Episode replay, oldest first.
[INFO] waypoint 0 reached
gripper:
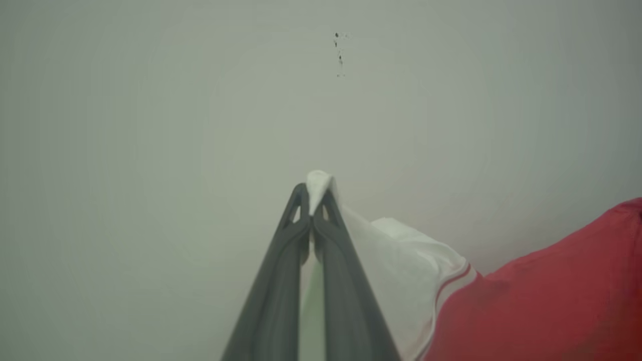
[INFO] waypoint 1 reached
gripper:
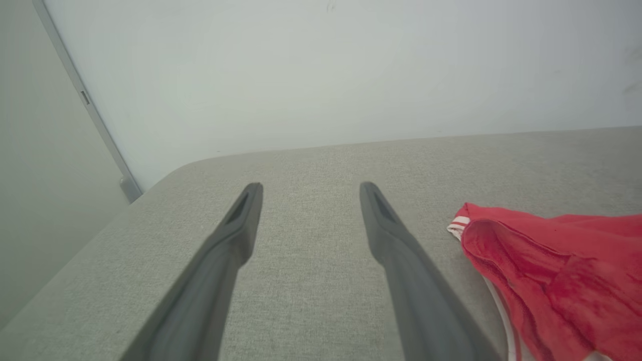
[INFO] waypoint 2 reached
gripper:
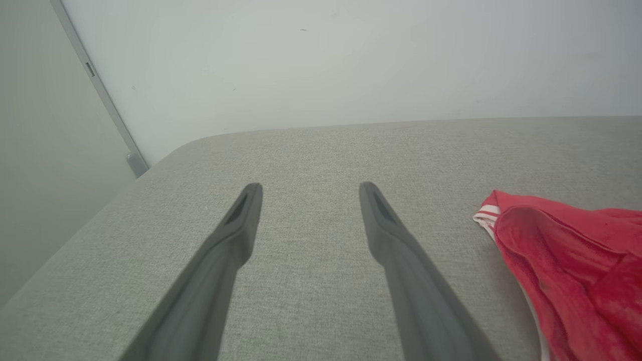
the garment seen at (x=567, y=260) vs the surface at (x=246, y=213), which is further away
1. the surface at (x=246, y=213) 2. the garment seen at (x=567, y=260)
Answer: 2
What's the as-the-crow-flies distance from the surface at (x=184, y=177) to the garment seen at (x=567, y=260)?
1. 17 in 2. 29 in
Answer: 1
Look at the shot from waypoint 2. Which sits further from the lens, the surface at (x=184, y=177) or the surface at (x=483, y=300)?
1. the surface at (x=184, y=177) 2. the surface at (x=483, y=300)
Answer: 1
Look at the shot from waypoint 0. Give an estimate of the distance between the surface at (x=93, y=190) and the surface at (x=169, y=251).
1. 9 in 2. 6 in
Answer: 2
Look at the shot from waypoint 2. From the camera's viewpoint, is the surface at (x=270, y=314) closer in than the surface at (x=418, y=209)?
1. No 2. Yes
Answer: 2
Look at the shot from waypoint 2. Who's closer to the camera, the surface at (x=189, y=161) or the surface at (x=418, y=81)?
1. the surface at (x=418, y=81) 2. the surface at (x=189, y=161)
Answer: 2
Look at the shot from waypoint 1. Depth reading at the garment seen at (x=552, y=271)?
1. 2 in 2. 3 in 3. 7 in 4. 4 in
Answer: 3
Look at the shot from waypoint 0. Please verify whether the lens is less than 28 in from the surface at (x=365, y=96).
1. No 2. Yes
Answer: 2
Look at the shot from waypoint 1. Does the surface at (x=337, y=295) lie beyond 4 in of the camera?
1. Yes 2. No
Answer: 1
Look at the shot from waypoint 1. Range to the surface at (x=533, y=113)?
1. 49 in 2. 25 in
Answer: 2
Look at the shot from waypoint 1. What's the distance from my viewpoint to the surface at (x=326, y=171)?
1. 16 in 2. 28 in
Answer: 1
